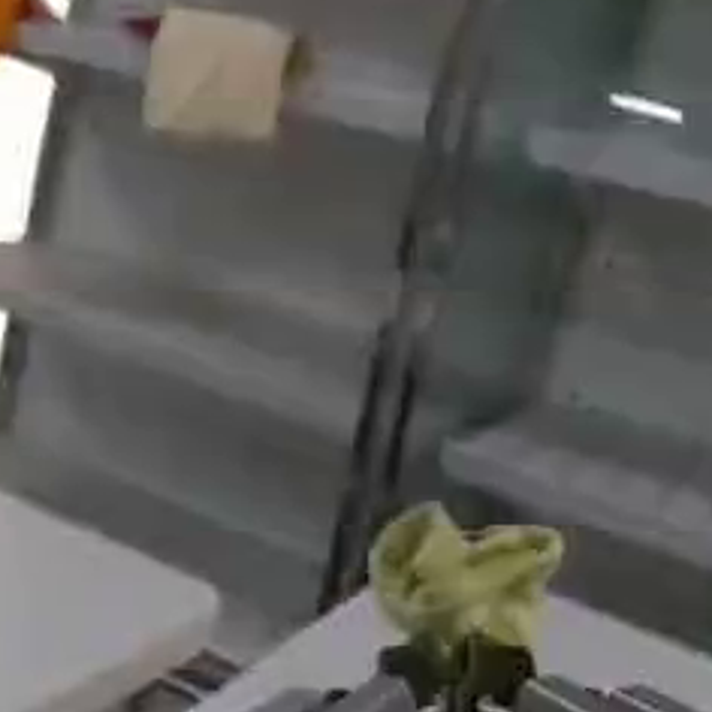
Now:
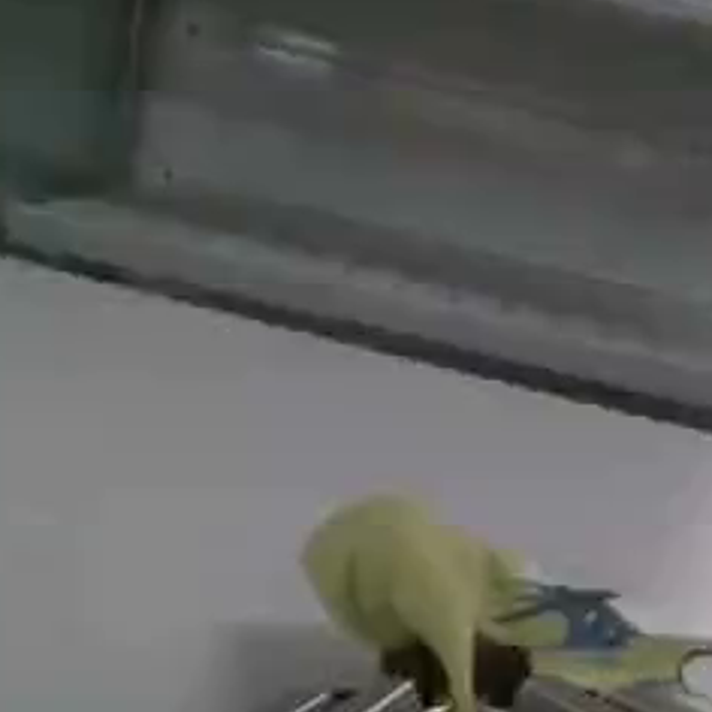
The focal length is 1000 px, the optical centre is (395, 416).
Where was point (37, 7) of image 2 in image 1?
[492, 267]
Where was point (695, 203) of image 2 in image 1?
out of view
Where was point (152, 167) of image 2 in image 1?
[560, 387]
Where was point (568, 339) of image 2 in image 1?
out of view
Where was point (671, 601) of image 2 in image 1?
out of view
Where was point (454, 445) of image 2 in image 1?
out of view
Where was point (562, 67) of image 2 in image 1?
out of view
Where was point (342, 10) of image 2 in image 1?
out of view
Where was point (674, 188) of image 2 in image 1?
out of view
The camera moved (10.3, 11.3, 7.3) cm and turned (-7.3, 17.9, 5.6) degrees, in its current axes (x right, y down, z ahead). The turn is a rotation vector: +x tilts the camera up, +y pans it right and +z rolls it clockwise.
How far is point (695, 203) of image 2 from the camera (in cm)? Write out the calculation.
In image 1: out of view, so can't triangulate
Depth by eye ≈ 131.9 cm
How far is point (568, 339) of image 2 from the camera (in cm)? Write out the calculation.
In image 1: out of view, so can't triangulate
Depth by eye ≈ 102.7 cm
